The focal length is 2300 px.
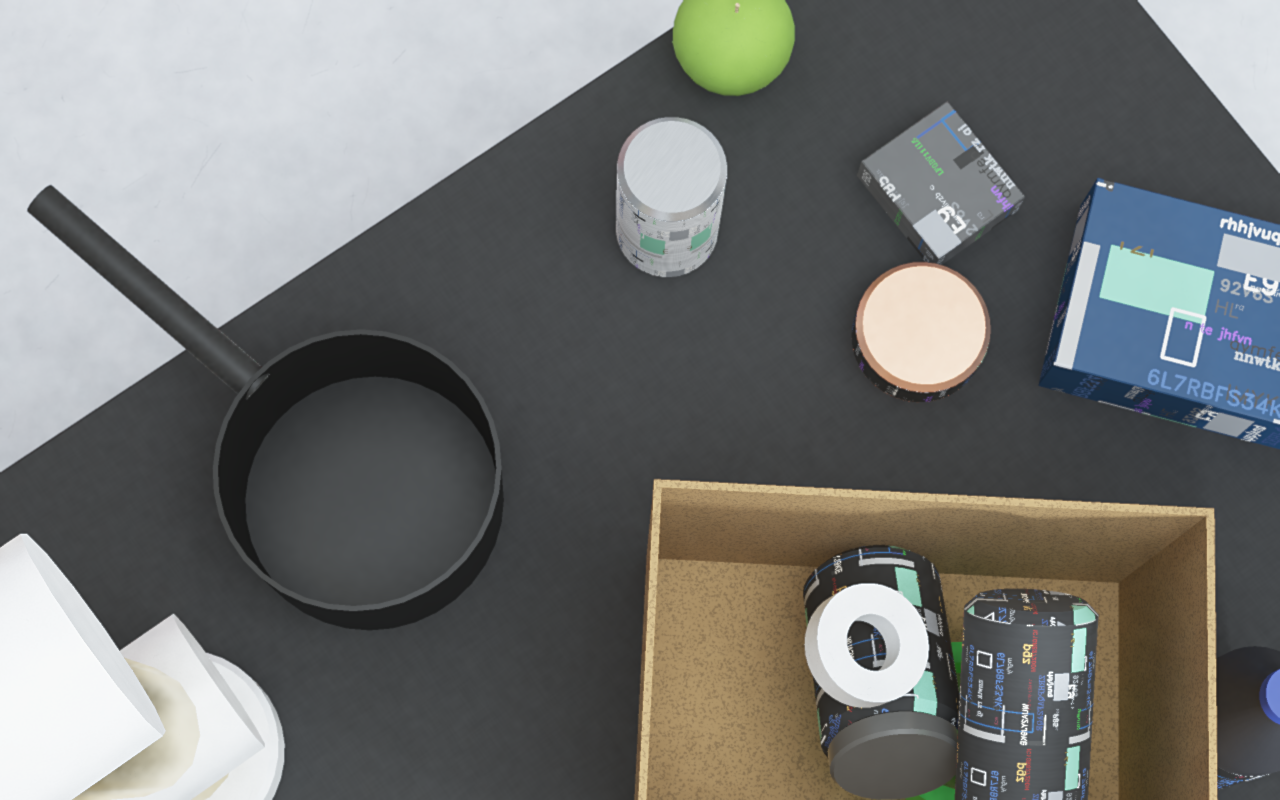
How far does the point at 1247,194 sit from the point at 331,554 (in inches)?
25.13

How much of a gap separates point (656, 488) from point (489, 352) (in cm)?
27.7

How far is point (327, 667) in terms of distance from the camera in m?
1.423

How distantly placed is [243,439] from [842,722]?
408mm

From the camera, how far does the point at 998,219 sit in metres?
1.483

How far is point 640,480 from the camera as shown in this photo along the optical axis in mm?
1455

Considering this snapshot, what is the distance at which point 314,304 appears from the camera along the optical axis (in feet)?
4.854

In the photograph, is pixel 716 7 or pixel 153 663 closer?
pixel 153 663

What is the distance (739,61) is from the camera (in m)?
1.458

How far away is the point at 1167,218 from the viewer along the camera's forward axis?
4.740 ft

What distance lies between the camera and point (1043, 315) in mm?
1485

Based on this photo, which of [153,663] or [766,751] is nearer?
[153,663]

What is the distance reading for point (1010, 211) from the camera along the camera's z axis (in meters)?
1.486

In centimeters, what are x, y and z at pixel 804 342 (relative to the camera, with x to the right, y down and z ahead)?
(10.6, -3.7, 147.8)

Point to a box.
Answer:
(940,185)

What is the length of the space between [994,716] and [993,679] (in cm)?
2.0

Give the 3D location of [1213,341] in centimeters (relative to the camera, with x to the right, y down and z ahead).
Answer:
(35.6, -3.6, 142.6)
